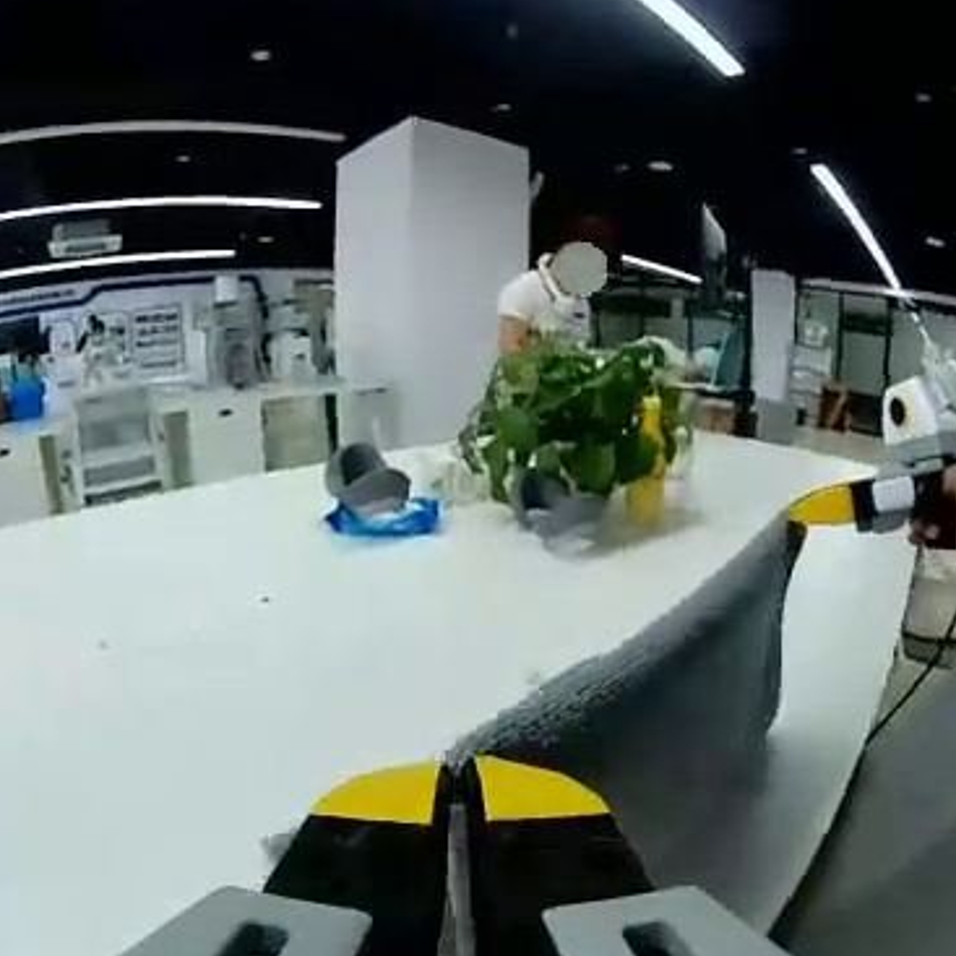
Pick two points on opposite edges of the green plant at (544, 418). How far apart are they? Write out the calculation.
True size ~ 36.1 cm
Edge pixels: (467, 425), (680, 408)
Size in pixels = sqrt((680 - 467)**2 + (425 - 408)**2) = 214 px
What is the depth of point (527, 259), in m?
3.81
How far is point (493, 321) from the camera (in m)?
3.72
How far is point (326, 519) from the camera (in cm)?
83.3
